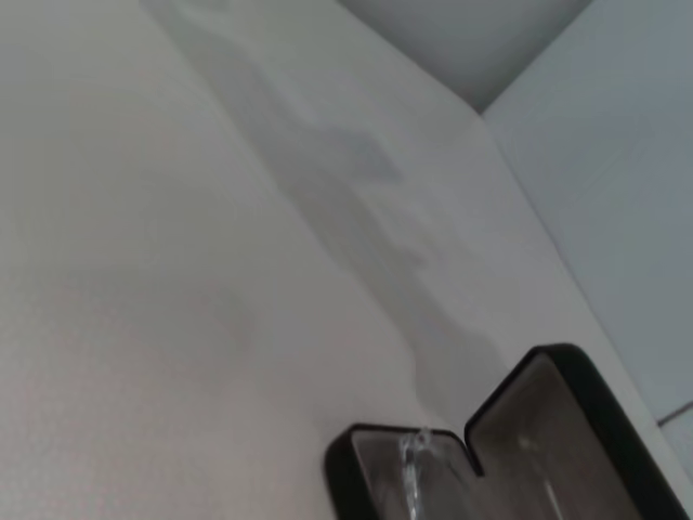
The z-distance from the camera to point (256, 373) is 21.0 cm.
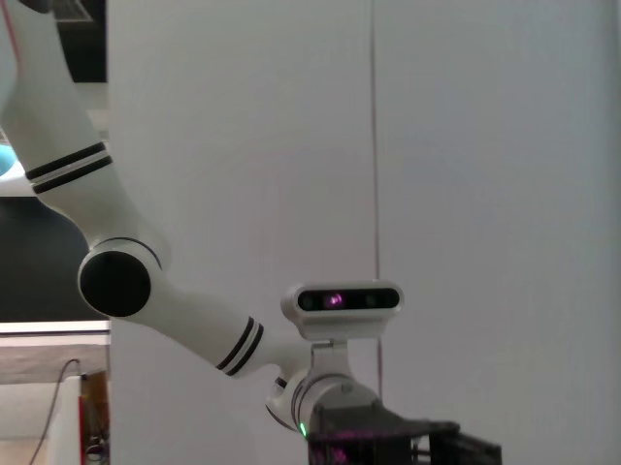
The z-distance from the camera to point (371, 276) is 81.9 cm.
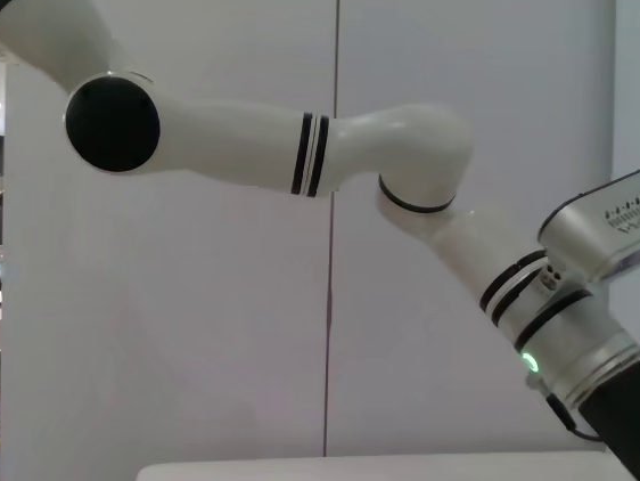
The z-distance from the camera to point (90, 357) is 78.3 cm.
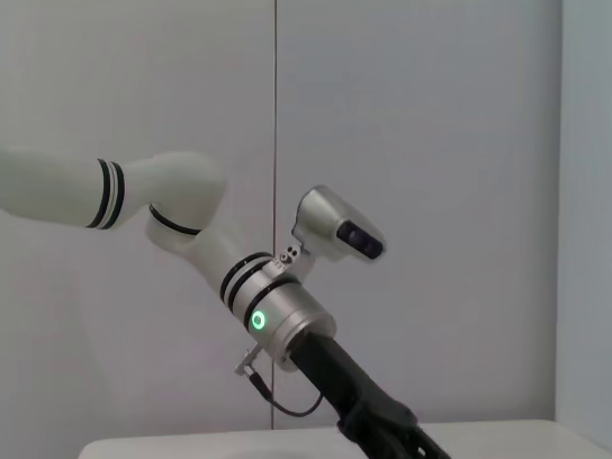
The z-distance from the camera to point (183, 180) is 55.3 cm.
